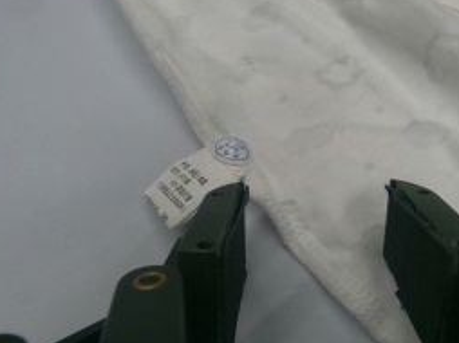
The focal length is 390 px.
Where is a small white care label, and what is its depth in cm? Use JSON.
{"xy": [197, 174], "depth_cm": 10.5}
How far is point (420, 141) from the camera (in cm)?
11.1
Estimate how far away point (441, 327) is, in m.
0.068
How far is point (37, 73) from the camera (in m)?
0.151
